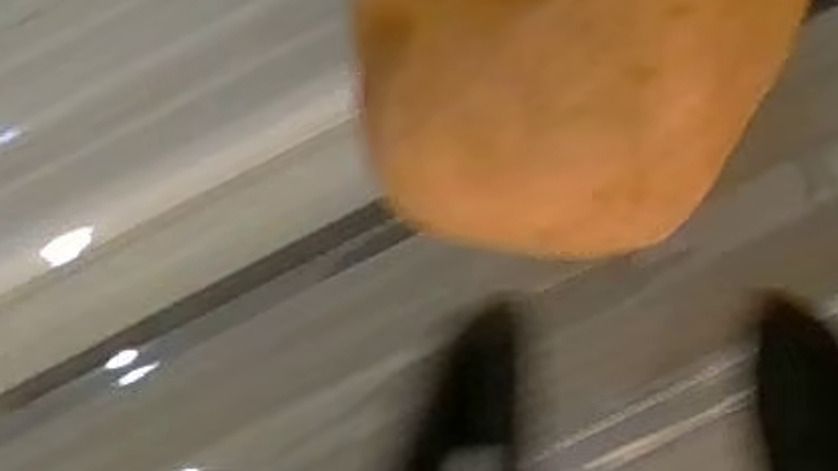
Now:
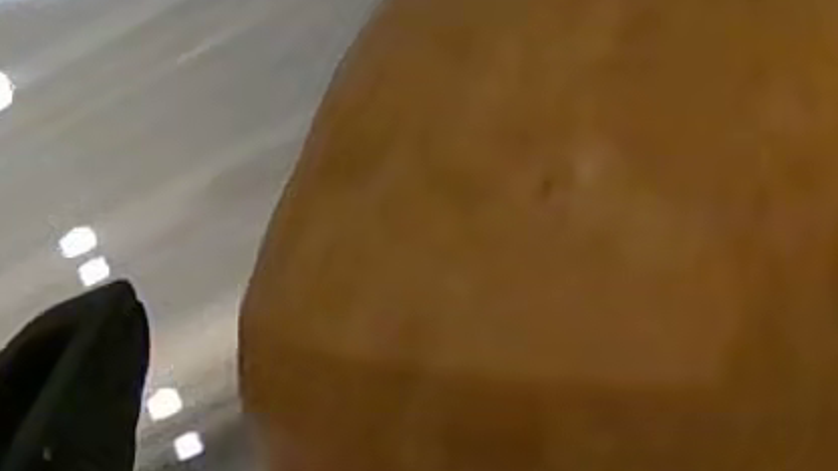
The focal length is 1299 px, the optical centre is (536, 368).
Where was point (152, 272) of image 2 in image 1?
[260, 78]
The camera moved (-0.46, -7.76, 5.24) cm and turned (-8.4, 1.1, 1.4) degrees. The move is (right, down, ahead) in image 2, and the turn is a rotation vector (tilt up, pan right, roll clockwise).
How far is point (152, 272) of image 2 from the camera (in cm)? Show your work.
Match in image 1: (260, 78)
Lens distortion: small
Corrected for the turn = (260, 78) rotated by (8.4, -1.1, -1.4) degrees = (211, -124)
Disparity in y = -124 - 272 = -396 px
Pixels from centre = -124 - 368 = -492 px
Depth = (focal length · move down - pixels from centre · move ahead) / disparity = (1299 · (-7.76) - (-492) · 5.24) / (-396) = (-10080.24 - (-2578.08)) / (-396) = -7502.16 / (-396) = 18.9 cm
